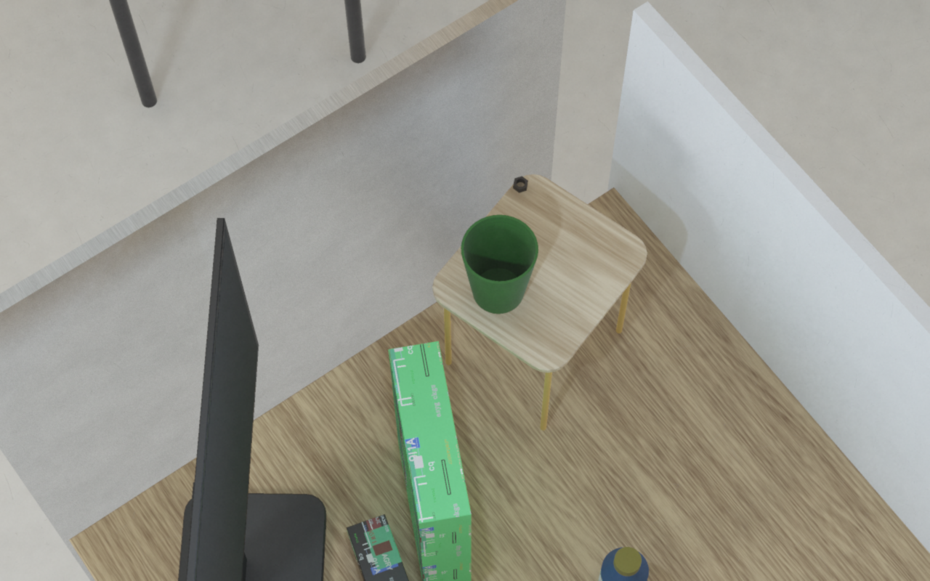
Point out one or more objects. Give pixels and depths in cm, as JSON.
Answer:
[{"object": "nut", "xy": [520, 188], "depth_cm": 203.9}, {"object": "bottle", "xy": [624, 566], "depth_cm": 194.3}]

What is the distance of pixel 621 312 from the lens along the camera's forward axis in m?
2.151

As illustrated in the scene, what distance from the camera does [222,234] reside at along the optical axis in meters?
1.784

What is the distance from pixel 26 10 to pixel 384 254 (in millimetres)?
1163

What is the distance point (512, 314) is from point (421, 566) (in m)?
0.310

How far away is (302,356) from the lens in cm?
248.7

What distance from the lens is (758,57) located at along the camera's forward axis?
315.8 cm

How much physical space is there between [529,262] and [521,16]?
0.342 meters

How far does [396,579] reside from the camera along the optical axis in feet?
6.652

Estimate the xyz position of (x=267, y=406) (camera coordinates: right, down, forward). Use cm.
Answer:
(-28.7, 16.8, 254.8)

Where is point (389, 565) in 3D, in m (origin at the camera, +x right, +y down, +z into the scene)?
(-0.087, 0.318, 2.035)

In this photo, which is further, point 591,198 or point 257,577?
point 591,198

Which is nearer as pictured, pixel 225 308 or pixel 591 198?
pixel 225 308

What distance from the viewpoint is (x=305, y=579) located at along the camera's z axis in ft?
6.755

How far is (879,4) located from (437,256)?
115.8cm

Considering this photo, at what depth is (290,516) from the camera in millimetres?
2092

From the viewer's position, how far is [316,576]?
206.0cm

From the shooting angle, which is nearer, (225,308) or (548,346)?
(225,308)
